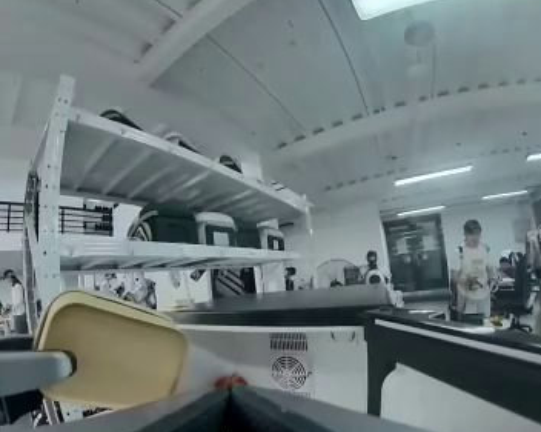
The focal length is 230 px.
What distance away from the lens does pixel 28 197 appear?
76.5cm

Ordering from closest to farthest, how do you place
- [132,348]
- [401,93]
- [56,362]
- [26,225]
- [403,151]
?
1. [56,362]
2. [132,348]
3. [26,225]
4. [401,93]
5. [403,151]

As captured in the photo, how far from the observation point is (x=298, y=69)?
1910 millimetres

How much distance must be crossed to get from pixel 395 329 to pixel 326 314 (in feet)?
0.320

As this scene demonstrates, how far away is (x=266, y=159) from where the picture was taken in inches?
124.51

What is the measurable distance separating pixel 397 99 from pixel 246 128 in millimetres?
1621

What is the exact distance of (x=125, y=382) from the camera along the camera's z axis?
0.161 m

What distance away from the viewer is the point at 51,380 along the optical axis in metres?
0.105

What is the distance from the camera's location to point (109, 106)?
1.573m

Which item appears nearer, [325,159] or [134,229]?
[134,229]

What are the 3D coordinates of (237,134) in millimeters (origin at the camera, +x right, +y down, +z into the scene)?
(-344, -906, 2578)

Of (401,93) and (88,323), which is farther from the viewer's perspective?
(401,93)

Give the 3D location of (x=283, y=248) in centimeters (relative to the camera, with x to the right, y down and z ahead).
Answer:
(11.8, 28.0, 205.2)

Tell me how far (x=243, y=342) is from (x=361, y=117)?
2.824 metres

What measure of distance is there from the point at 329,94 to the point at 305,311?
2.436 m

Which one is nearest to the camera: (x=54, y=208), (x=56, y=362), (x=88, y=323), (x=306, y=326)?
(x=56, y=362)

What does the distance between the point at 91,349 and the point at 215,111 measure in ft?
7.812

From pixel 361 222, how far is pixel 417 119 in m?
3.133

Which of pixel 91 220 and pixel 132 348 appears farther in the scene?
pixel 91 220

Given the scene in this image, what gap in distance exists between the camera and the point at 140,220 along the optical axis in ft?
3.122

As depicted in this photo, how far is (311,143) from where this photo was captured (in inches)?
116.33

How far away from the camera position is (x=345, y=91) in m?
2.219

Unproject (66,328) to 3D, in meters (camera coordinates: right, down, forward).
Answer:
(-0.179, 0.090, 0.140)
